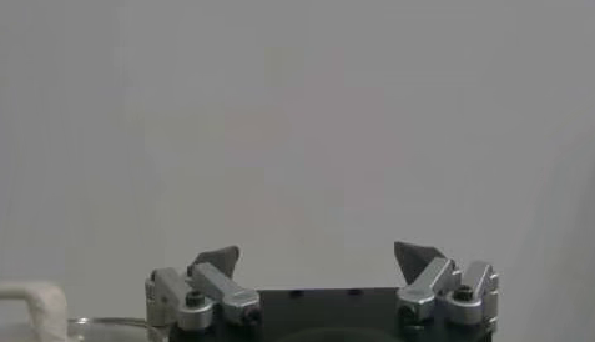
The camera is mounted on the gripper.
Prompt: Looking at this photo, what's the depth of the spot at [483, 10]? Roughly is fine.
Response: 630 millimetres

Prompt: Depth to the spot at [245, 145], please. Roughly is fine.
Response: 666 millimetres

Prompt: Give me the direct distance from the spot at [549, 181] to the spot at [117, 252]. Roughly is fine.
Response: 684 millimetres

